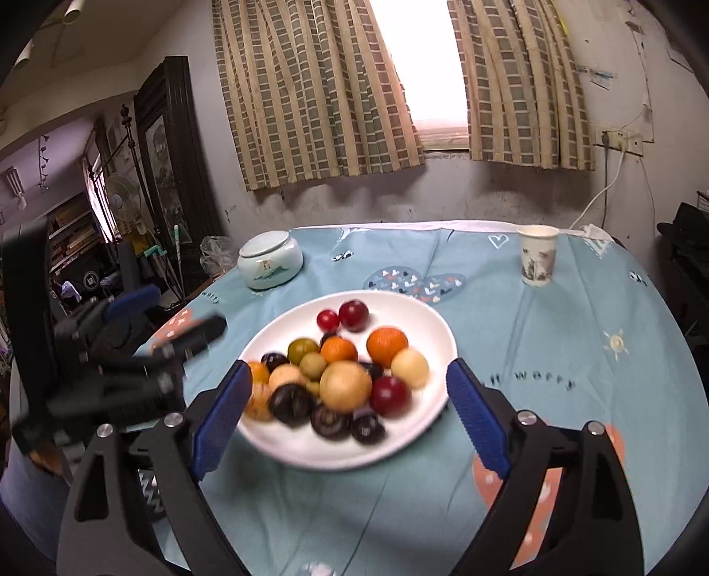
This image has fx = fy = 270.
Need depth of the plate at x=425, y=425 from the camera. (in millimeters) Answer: Somewhere near 192 mm.
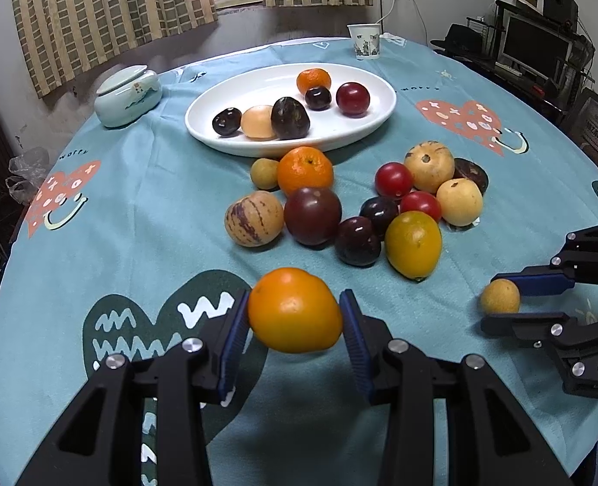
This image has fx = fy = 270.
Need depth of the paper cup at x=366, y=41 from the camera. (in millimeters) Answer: Somewhere near 419 mm.
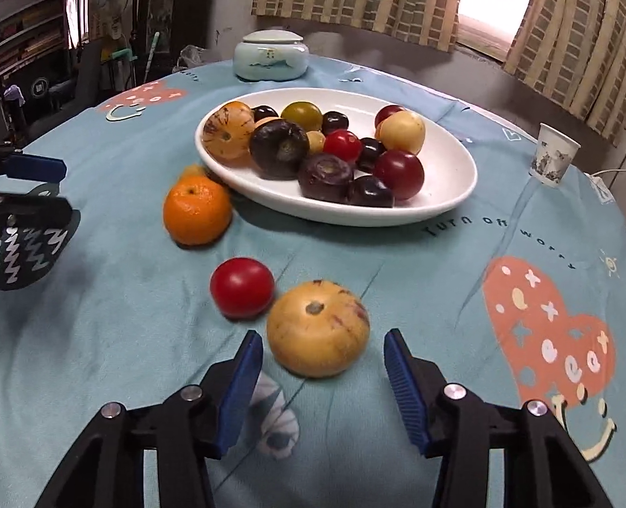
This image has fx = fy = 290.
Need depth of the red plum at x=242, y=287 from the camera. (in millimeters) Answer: Somewhere near 133 mm.
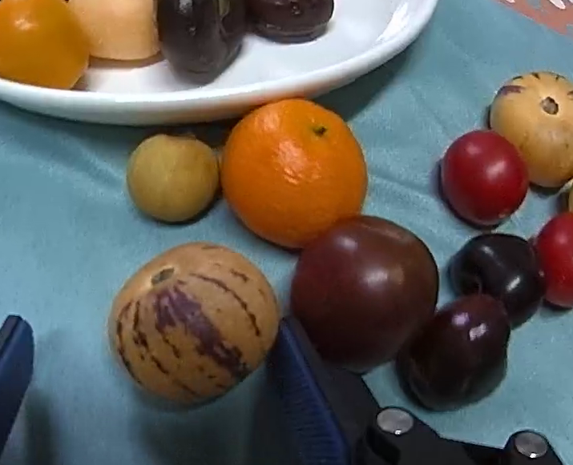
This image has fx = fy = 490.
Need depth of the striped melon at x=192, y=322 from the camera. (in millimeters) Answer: Somewhere near 99 mm.
